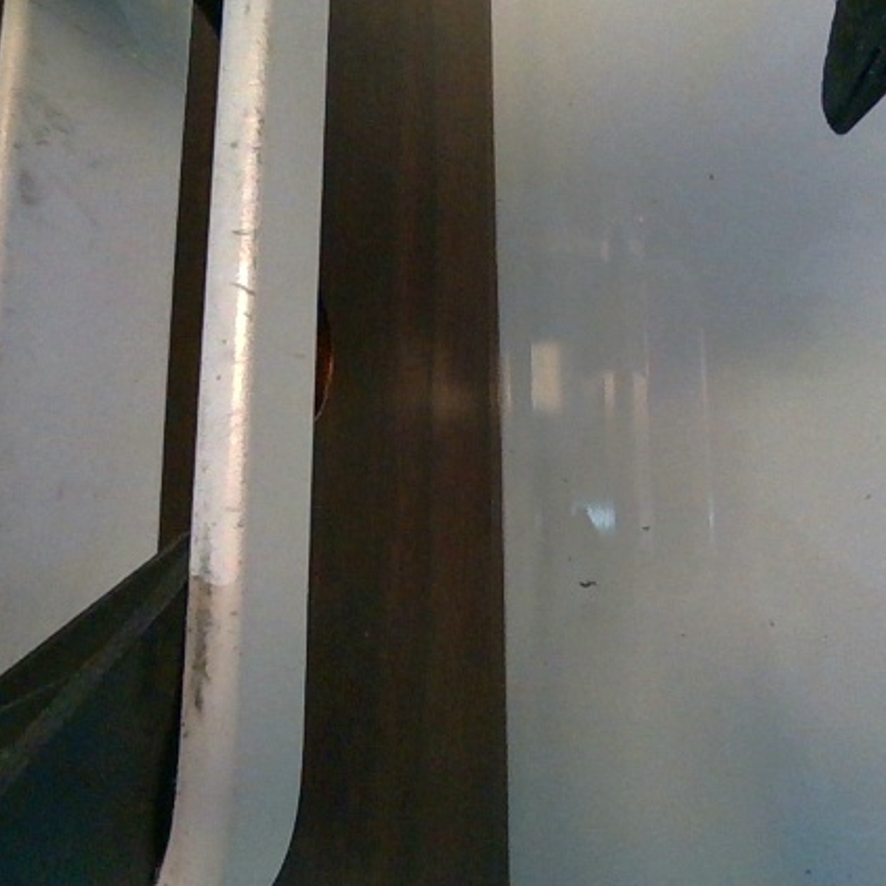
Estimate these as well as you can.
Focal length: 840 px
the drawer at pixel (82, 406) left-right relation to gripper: Left.
